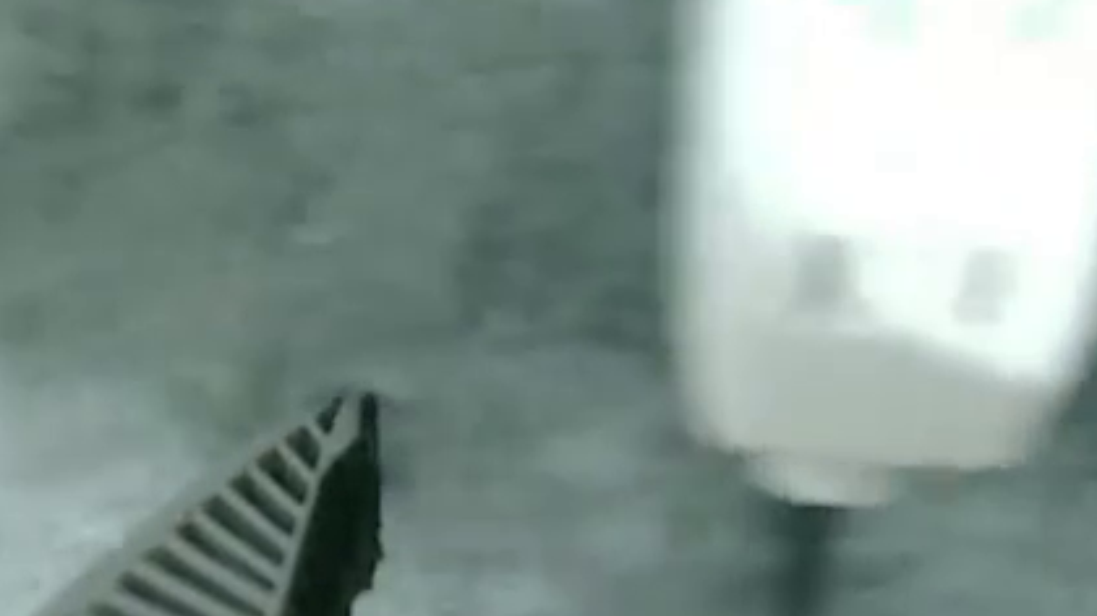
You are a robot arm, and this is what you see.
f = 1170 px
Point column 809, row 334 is 1.9 cm above the floor.
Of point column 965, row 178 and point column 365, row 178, point column 365, row 178 is lower.
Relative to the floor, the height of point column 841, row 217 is 2.0 cm.
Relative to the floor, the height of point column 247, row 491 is 1.8 cm.
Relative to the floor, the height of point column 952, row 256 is 2.0 cm.
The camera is 10.7 cm above the floor.
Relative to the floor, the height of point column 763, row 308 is 1.9 cm.
